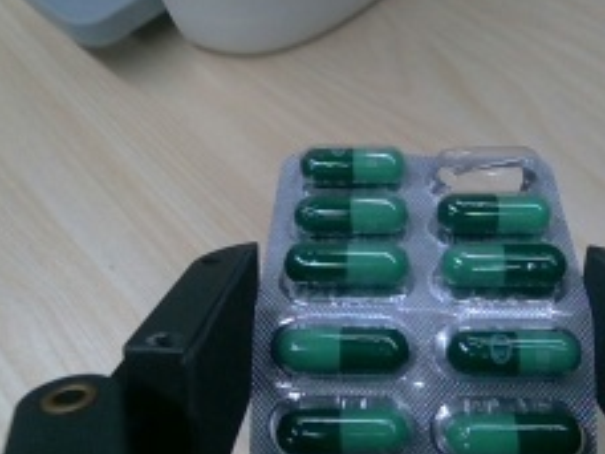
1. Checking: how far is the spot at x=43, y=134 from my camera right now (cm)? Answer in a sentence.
Relative to the camera, the spot at x=43, y=134 sits at a depth of 23.7 centimeters.
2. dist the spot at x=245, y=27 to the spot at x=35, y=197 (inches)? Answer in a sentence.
The straight-line distance between the spot at x=245, y=27 and the spot at x=35, y=197 is 3.9 inches.
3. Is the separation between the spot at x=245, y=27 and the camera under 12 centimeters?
No
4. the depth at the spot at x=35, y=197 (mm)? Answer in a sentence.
Measured from the camera, the spot at x=35, y=197 is 223 millimeters away.
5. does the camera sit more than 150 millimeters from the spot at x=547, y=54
Yes
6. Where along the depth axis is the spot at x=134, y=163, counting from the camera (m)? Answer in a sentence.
The distance between the lens and the spot at x=134, y=163 is 0.224 meters.
